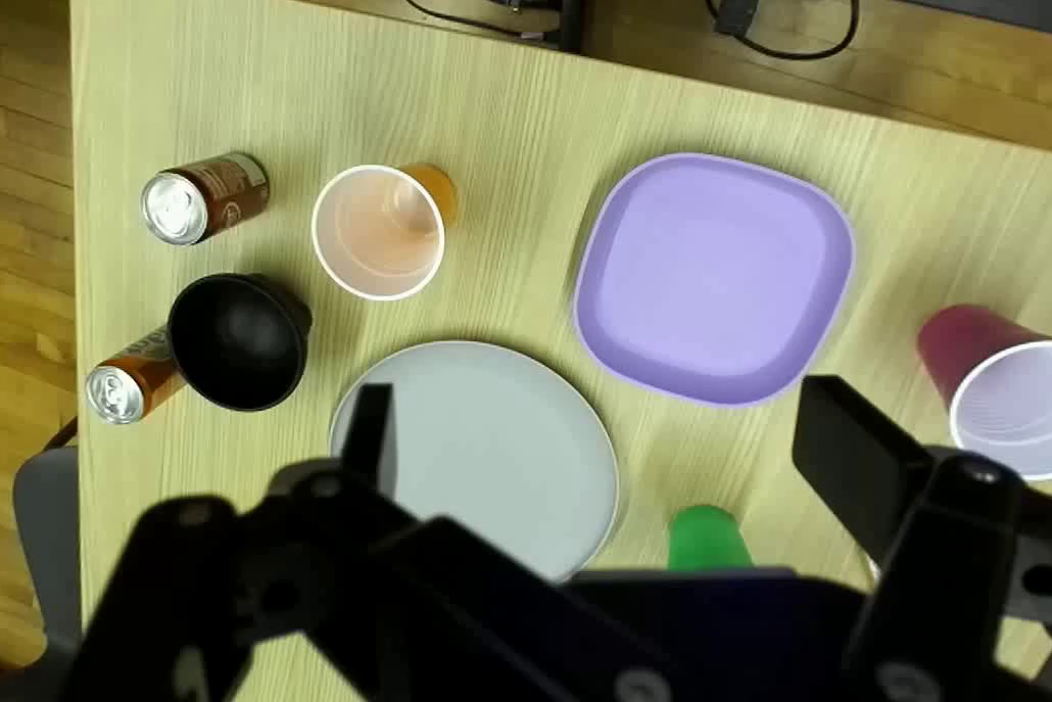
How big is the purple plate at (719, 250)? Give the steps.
True size: about 18.5 cm
Edges: (588, 244), (834, 314)
Size in pixels = sqrt((834 - 588)^2 + (314 - 244)^2) = 256 px
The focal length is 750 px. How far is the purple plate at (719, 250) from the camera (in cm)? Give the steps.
Depth = focal length * true size / size in pixels = 750 * 18.5 / 256 = 54.2 cm
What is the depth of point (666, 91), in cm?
53.8
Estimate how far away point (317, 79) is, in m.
0.59
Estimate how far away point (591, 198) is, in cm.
57.6
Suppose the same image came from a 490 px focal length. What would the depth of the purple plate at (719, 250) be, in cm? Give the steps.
Depth = focal length * true size / size in pixels = 490 * 18.5 / 256 = 35.4 cm
